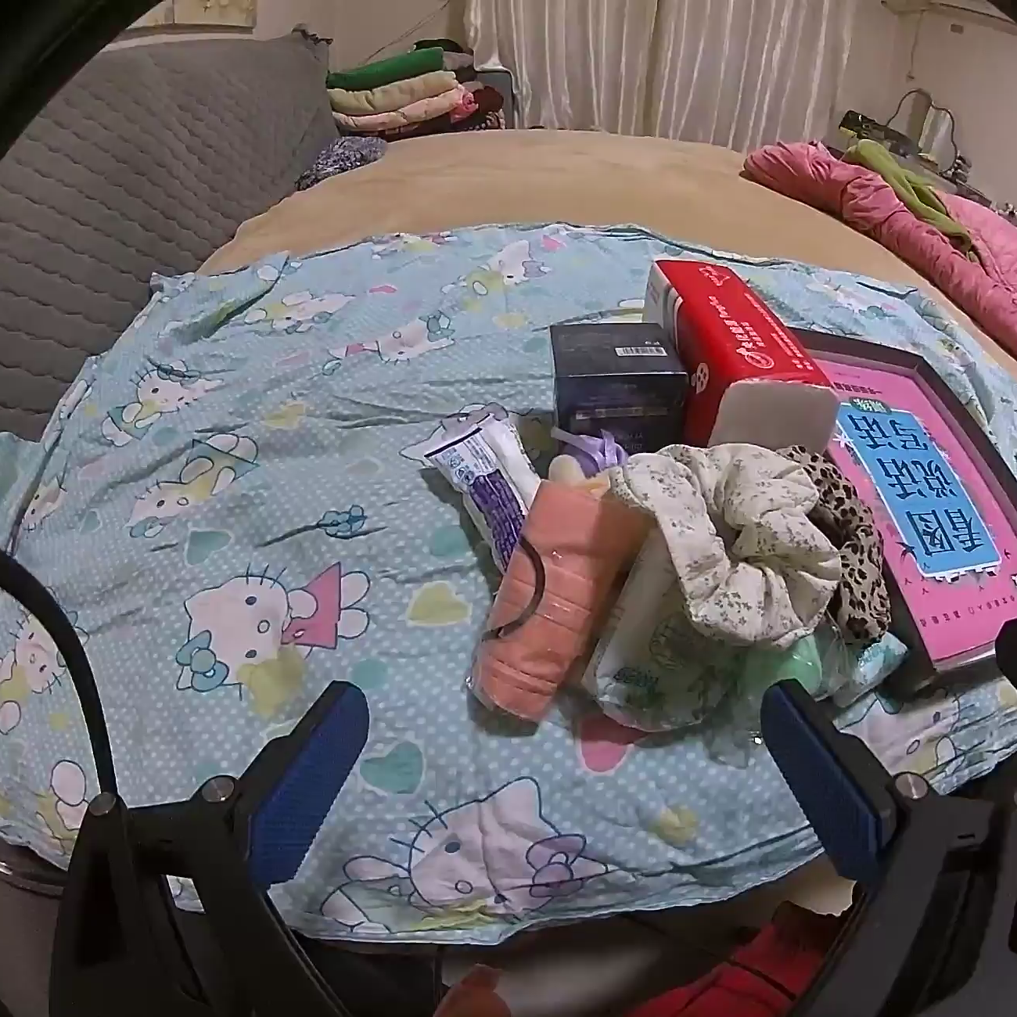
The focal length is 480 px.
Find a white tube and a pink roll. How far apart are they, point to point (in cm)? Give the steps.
White tube: at (487, 478), depth ~ 24.4 cm
Pink roll: at (550, 595), depth ~ 18.8 cm
Offset across the image ~ 6.4 cm
Depth offset = 24.4 - 18.8 = 5.6 cm
Distance = sqrt(offset across the image**2 + depth offset**2) = sqrt(6.4**2 + 5.6**2) = 8.5 cm
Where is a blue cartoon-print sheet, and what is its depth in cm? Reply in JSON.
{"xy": [221, 470], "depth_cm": 27.9}
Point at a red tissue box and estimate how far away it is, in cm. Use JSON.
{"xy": [738, 337], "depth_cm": 24.1}
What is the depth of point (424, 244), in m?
0.49
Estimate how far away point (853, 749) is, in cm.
7.5
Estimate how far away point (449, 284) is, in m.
0.43
